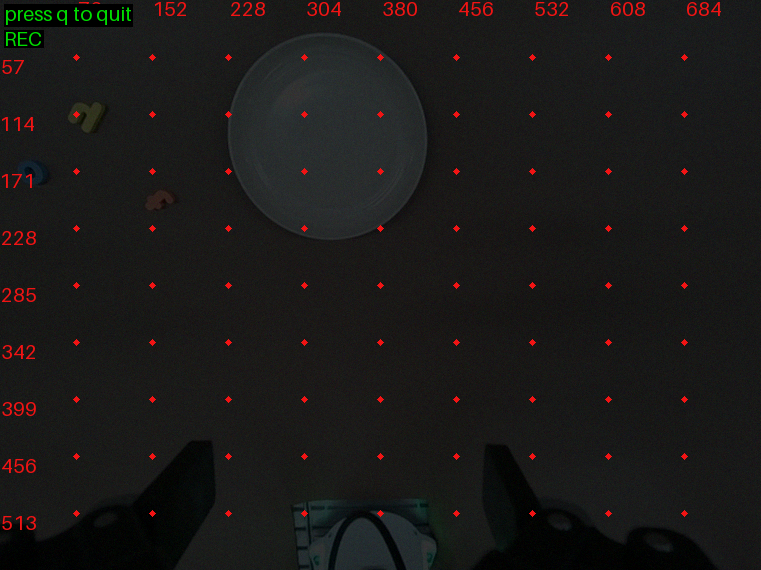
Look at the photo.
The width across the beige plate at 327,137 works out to 20 cm.
